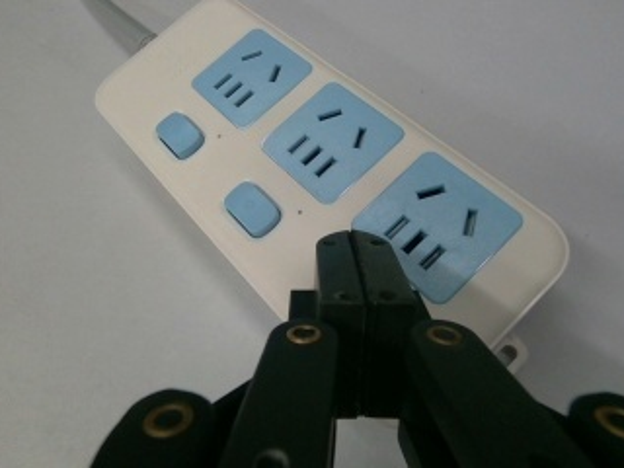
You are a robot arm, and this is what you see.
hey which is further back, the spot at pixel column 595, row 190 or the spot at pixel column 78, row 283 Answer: the spot at pixel column 78, row 283
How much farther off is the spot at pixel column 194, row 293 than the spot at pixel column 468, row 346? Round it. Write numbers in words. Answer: three inches
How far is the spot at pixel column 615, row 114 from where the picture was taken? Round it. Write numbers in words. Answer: six inches
